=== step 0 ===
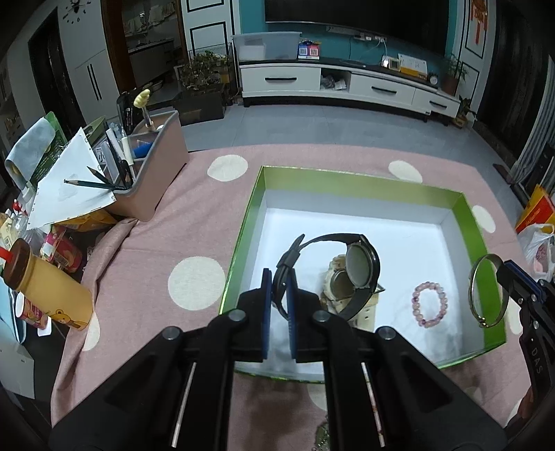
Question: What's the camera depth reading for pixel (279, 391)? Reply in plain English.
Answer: The camera is separated from pixel (279, 391) by 15.3 centimetres.

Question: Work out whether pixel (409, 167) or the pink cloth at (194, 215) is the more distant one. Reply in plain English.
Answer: Between pixel (409, 167) and the pink cloth at (194, 215), the one lying at greater depth is pixel (409, 167).

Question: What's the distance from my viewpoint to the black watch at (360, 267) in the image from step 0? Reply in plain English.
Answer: Along the camera's viewing axis, the black watch at (360, 267) in the image from step 0 is 12.7 centimetres out.

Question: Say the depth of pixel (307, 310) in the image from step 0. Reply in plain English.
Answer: Along the camera's viewing axis, pixel (307, 310) in the image from step 0 is 8.2 centimetres out.

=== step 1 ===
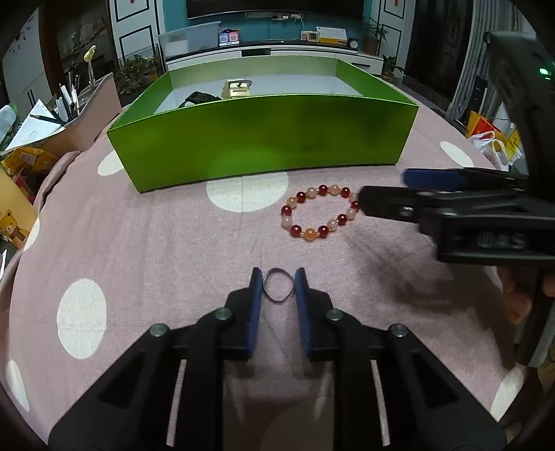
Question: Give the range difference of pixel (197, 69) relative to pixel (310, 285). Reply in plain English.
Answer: Relative to pixel (310, 285), pixel (197, 69) is further back by 12.2 centimetres.

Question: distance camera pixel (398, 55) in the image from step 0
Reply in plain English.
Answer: Seen from the camera, pixel (398, 55) in the image from step 0 lies at a depth of 125.9 centimetres.

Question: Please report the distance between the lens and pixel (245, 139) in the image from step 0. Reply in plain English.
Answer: In camera coordinates, pixel (245, 139) in the image from step 0 has a depth of 125.9 centimetres.

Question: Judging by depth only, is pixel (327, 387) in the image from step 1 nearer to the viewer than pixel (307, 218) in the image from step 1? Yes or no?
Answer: Yes.

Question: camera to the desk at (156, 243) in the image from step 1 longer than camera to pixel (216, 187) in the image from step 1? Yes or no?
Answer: No.

